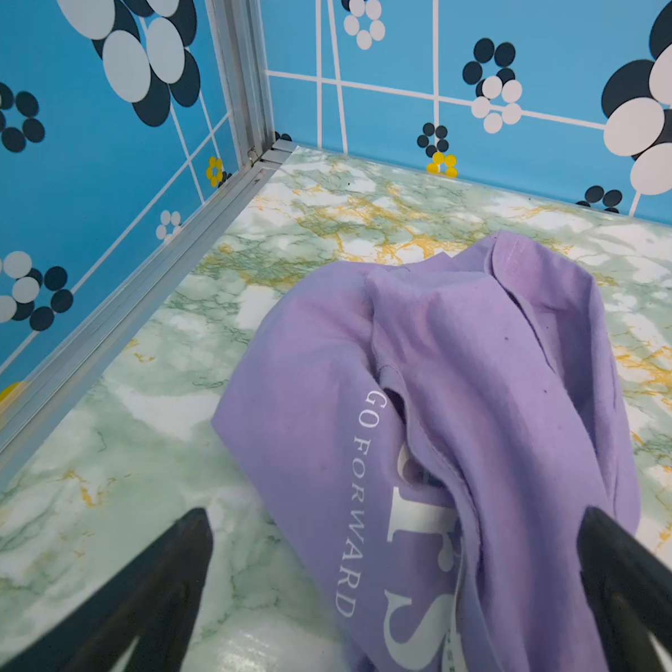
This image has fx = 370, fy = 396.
the lavender cloth at [419, 421] lateral offset from jaws:
0.015 m right.
the lavender cloth at [419, 421] depth (from camera):
0.176 m.
